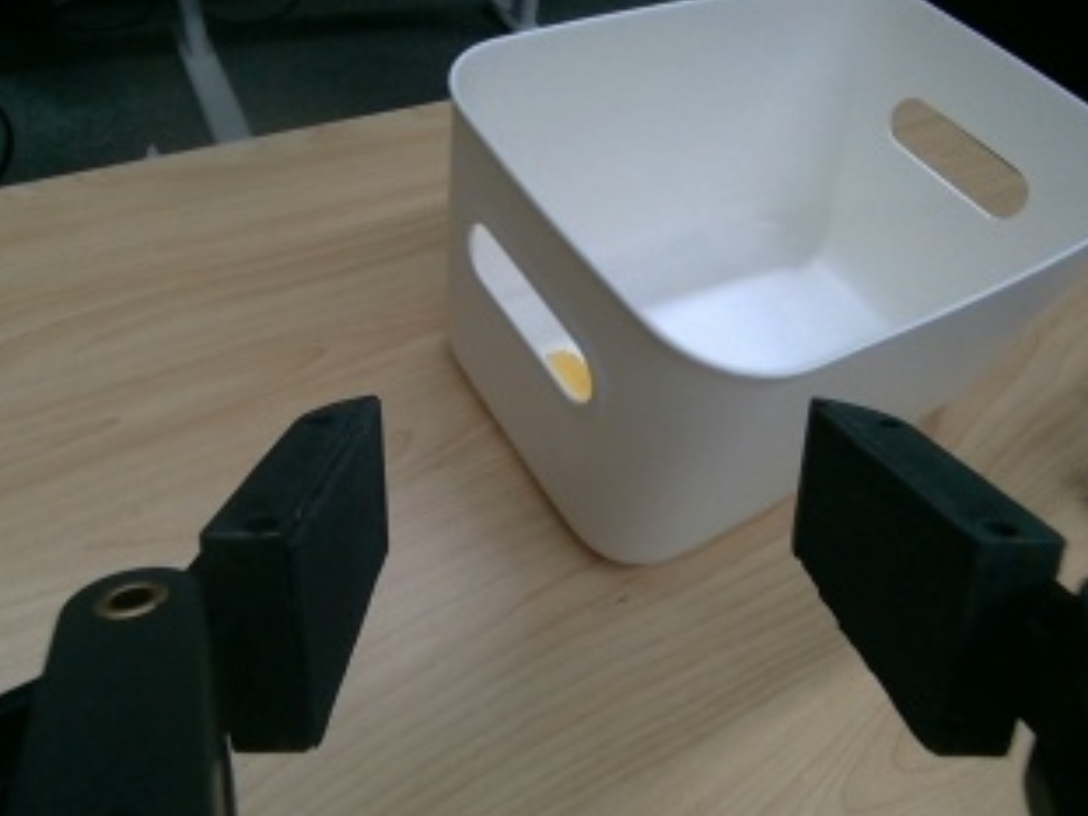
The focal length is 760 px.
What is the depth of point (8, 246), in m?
0.39
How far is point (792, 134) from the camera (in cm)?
42.5
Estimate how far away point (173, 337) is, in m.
0.37
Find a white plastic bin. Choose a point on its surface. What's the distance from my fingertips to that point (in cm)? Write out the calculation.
Where the fingertips would meet: at (586, 460), depth: about 11.4 cm
White plastic bin: at (725, 260), depth: about 44.8 cm
Ahead = object depth - fingertip depth = 44.8 - 11.4 = 33.4 cm
Right of the fingertips: about 11.1 cm
Down from the fingertips: about -9.6 cm
Distance = sqrt(ahead^2 + right^2 + down^2) = sqrt(33.4^2 + 11.1^2 + (-9.6)^2) = 36.5 cm
